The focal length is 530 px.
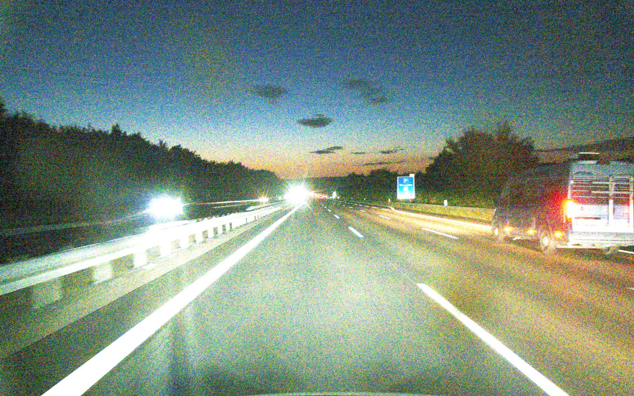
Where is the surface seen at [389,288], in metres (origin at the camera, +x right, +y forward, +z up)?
(1.15, 9.13, -1.53)

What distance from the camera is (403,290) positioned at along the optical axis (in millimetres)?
8813

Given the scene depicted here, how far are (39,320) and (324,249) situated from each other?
30.9 feet

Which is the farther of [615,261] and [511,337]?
[615,261]

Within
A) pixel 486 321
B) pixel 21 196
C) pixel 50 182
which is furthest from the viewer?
pixel 50 182

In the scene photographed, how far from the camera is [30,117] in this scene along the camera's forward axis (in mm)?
56606

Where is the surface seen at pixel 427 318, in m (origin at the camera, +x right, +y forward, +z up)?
(1.35, 6.78, -1.50)

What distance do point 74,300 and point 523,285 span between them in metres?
7.46

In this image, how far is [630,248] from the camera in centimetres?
1287

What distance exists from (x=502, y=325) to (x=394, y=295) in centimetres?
216

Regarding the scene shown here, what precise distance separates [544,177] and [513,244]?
9.84 feet

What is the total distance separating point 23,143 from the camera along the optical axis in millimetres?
50738

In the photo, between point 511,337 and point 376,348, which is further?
point 511,337

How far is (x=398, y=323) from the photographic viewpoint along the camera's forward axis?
6.50 meters

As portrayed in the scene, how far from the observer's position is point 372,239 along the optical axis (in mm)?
19163

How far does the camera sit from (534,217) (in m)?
16.0

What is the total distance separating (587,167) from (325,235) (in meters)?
10.6

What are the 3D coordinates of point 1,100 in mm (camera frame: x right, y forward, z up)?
(-39421, 65511, 11093)

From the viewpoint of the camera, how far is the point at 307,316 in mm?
6885

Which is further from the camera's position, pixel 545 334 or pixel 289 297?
pixel 289 297

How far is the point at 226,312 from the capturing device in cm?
713

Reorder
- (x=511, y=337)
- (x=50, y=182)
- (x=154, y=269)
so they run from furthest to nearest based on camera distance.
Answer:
(x=50, y=182), (x=154, y=269), (x=511, y=337)

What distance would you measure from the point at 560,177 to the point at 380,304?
363 inches
